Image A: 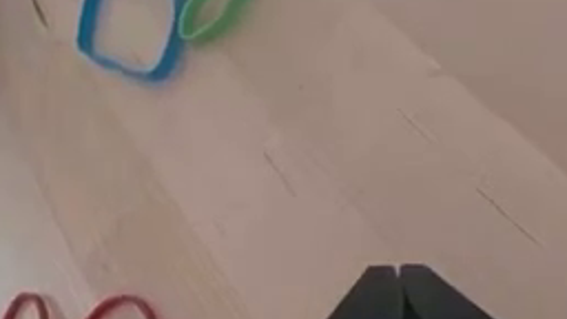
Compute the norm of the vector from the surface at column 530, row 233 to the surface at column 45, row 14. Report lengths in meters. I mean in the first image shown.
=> About 0.243 meters.
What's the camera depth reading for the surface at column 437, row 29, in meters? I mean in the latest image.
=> About 0.214 meters.
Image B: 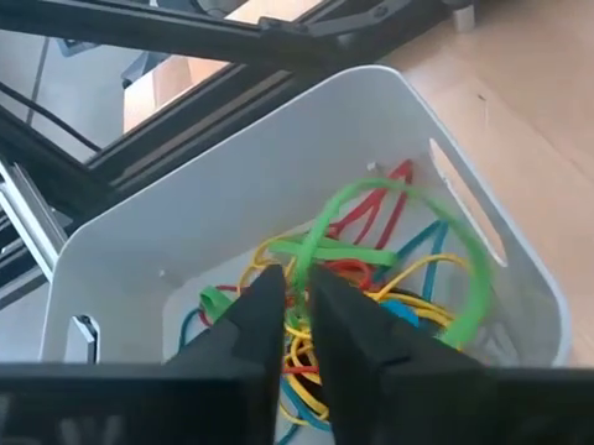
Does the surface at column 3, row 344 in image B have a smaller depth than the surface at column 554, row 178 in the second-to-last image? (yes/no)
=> No.
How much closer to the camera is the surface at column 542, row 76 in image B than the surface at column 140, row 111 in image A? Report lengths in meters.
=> 0.050 meters.
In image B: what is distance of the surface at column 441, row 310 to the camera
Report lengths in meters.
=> About 0.170 meters.
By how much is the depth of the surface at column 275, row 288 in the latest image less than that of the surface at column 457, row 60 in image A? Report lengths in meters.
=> 0.118 meters.
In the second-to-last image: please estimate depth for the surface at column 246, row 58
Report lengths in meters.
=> About 0.255 meters.
